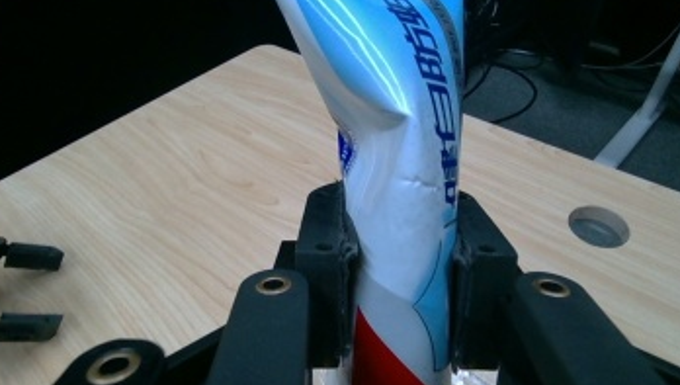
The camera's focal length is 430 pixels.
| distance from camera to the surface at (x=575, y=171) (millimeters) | 416 |
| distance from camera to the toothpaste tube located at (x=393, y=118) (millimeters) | 74 |
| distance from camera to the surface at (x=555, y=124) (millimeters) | 1458 |
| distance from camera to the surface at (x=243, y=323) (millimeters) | 63 |
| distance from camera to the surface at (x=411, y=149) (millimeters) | 74 |
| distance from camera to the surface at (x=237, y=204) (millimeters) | 432 |
